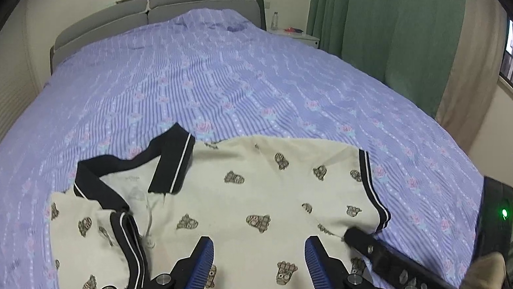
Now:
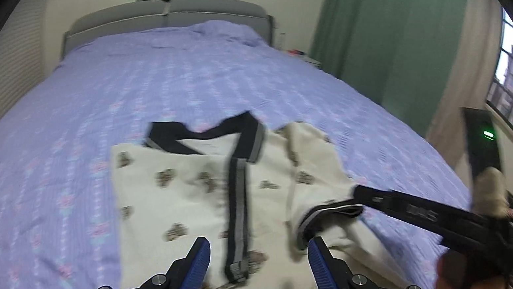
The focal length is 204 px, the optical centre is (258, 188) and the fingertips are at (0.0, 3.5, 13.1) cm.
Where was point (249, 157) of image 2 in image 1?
[170, 187]
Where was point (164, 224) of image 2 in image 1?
[83, 275]
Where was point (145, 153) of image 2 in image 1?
[69, 201]
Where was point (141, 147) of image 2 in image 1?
[69, 193]
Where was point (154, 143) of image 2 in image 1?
[78, 189]
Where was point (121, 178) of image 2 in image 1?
[53, 230]
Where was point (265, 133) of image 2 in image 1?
[192, 151]
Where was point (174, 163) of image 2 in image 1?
[89, 211]
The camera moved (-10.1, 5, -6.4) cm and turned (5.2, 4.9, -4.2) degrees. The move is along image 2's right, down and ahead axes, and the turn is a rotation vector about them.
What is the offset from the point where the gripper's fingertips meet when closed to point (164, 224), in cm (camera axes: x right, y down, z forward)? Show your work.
Match in image 1: (83, 275)
Lens distortion: too large to triangulate
Estimated depth ~ 16.9 cm
Right of the camera ~ -8.6 cm
Down from the camera ~ 3.2 cm
Offset = (right, down, depth) - fingertips = (-8.6, 3.2, 16.9) - (0.0, 3.5, 13.1) = (-8.6, -0.3, 3.8) cm
Between the fingers? no
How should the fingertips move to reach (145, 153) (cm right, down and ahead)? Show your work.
Match in image 1: (69, 201)
Lens distortion: too large to triangulate
Estimated depth ~ 19.5 cm
Right of the camera ~ -12.3 cm
Down from the camera ~ -3.9 cm
Offset = (right, down, depth) - fingertips = (-12.3, -3.9, 19.5) - (0.0, 3.5, 13.1) = (-12.3, -7.4, 6.4) cm
Between the fingers? no
